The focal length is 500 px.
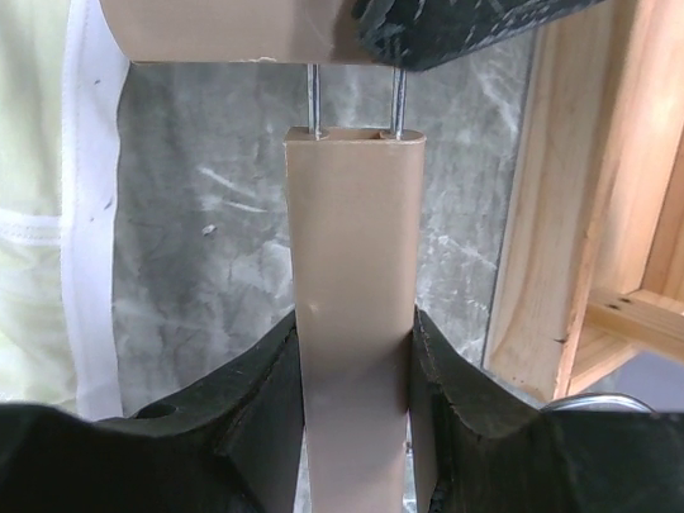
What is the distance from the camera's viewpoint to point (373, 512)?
0.150 meters

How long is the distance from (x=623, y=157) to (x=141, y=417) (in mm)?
367

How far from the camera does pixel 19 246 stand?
0.138 m

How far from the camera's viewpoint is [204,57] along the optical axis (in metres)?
0.086

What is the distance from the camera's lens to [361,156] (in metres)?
0.098

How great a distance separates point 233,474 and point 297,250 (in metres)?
0.049

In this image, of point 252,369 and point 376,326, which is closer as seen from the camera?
point 252,369

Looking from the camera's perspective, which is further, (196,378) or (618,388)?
(618,388)

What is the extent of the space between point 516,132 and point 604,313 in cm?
16.4

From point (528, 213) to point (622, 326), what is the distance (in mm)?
133

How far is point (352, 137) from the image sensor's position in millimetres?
99

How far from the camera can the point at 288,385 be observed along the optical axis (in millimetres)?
116

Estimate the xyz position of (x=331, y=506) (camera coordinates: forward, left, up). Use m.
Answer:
(0.149, 0.003, -0.075)

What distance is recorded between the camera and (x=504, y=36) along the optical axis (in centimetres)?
7.7

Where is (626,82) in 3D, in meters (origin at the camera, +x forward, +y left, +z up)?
(0.225, -0.134, 0.082)

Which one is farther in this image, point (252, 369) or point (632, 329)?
point (632, 329)

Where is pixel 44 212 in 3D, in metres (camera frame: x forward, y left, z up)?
(0.138, 0.079, 0.012)

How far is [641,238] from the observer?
1.329 ft

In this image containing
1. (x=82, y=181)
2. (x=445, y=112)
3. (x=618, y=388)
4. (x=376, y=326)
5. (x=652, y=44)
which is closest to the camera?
(x=376, y=326)

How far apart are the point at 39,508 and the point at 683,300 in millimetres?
487

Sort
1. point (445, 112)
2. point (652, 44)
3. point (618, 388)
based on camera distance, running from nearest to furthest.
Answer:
1. point (445, 112)
2. point (652, 44)
3. point (618, 388)

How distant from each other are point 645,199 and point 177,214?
36.9 centimetres

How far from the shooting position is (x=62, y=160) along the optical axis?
0.452 feet
